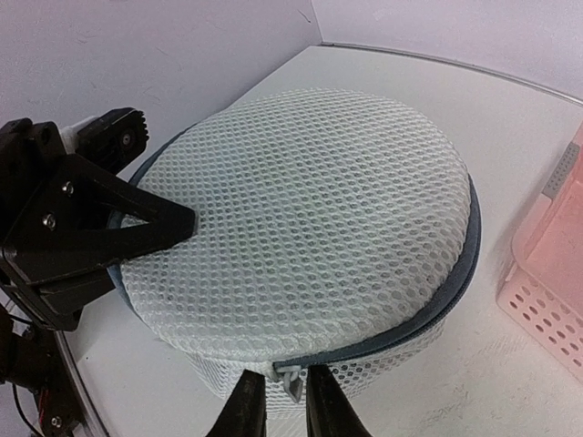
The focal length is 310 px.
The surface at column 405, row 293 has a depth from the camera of 4in.
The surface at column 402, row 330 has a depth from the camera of 3in.
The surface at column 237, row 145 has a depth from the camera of 6in.
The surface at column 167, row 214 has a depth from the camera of 5in.
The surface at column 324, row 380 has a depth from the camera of 3in.
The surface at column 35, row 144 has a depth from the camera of 4in.
